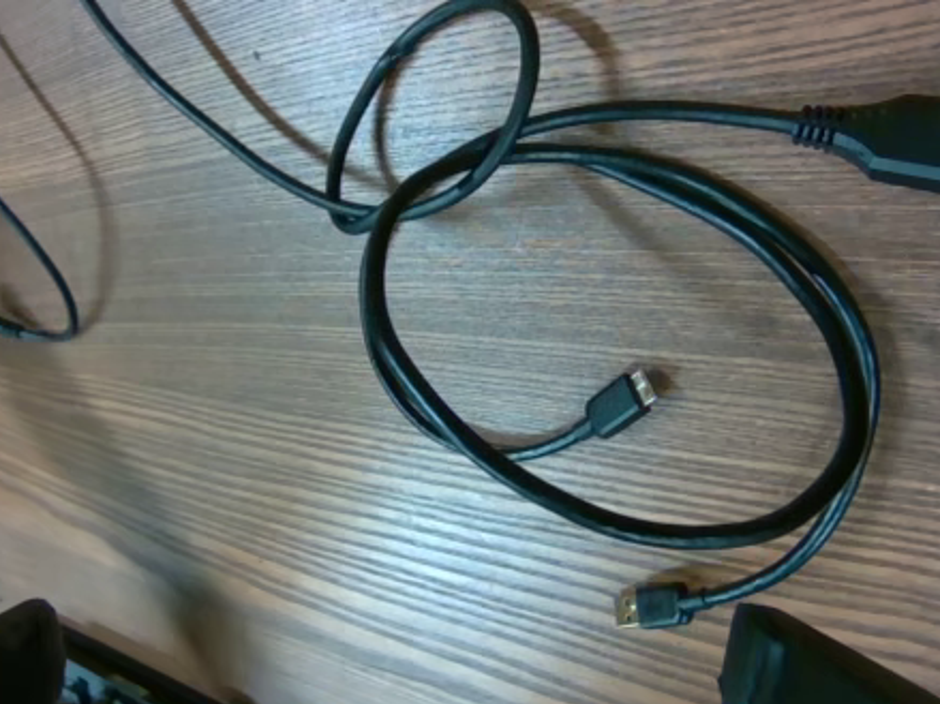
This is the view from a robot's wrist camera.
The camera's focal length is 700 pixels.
The Euclidean distance from the gripper fingertips to the plug near (930, 142) is 17.1 centimeters.
